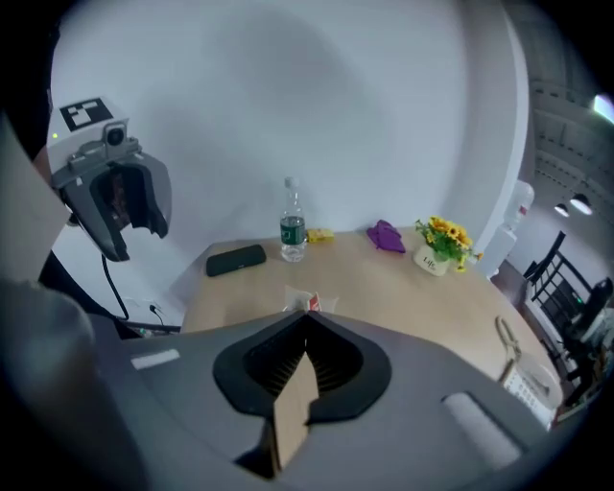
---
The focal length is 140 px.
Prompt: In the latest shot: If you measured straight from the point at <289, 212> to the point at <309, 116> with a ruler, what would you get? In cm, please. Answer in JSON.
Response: {"answer_cm": 28.4}

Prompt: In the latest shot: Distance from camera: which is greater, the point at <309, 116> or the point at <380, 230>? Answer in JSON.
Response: {"answer": "point at <380, 230>"}

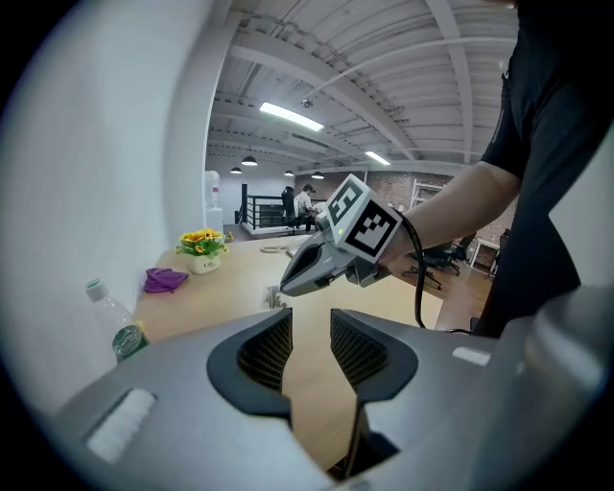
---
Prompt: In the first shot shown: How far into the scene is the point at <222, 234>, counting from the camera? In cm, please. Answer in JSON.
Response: {"answer_cm": 46.7}

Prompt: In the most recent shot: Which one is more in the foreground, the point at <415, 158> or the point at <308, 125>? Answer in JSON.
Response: {"answer": "point at <308, 125>"}

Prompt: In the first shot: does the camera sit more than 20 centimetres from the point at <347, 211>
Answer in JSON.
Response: {"answer": true}

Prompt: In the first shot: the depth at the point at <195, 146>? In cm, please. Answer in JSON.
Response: {"answer_cm": 29.6}

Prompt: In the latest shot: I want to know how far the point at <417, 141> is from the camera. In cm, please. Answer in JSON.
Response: {"answer_cm": 281.9}

